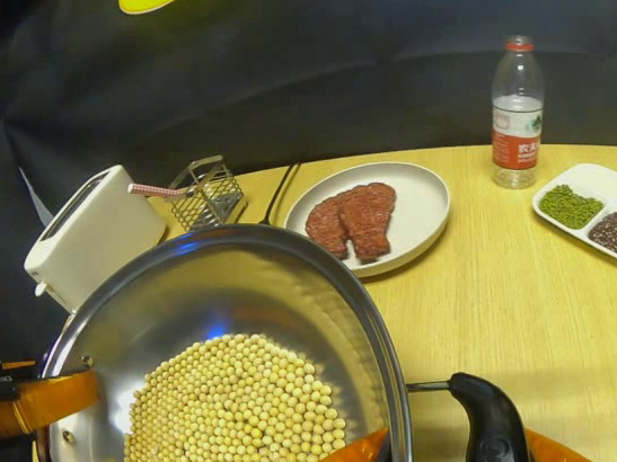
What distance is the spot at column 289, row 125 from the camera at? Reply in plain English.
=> 24in or so.
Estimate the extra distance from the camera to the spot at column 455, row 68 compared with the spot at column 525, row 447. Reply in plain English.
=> About 15in.
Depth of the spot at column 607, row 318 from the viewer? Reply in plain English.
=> Roughly 9in from the viewpoint.
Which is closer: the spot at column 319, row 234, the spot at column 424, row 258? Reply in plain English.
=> Should be the spot at column 424, row 258.
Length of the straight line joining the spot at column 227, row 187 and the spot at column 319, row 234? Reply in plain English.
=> About 9in.
